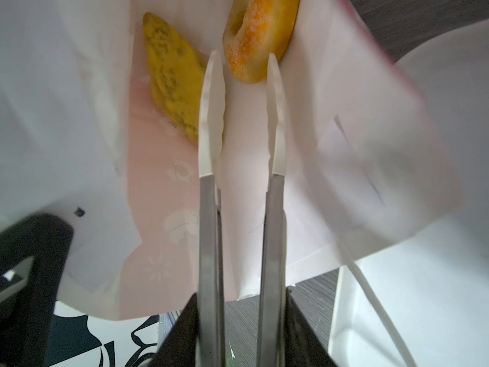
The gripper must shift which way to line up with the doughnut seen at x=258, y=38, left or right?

right

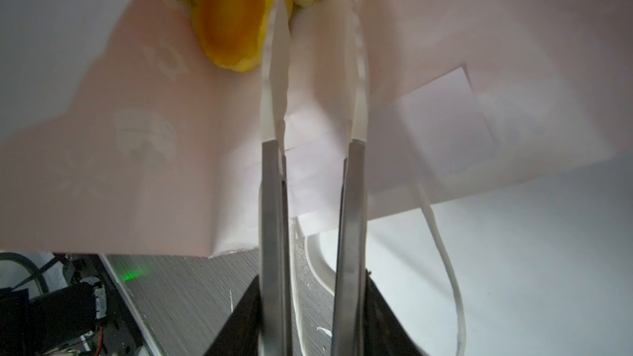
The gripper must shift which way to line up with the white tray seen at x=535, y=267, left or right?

right

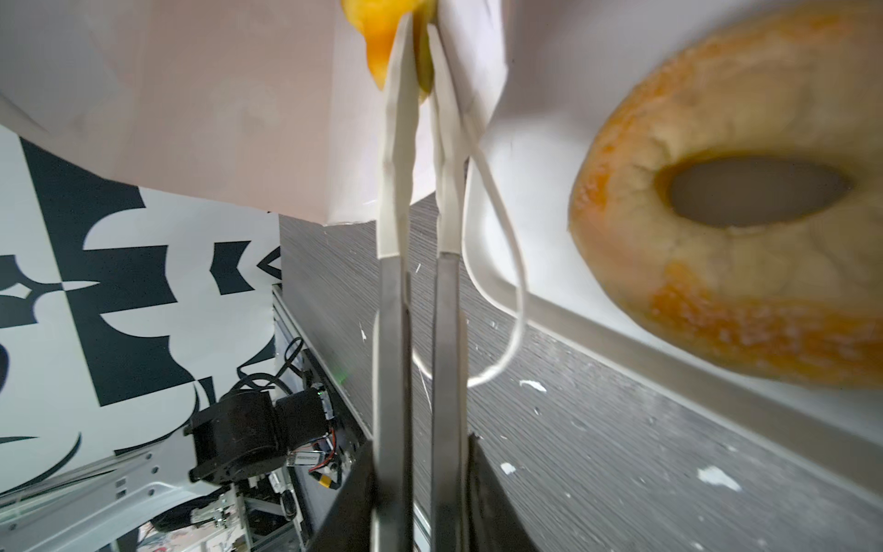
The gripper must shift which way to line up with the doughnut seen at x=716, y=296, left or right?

right

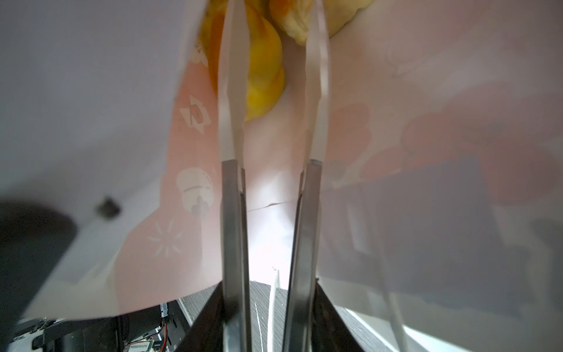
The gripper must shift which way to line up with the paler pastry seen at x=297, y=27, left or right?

right

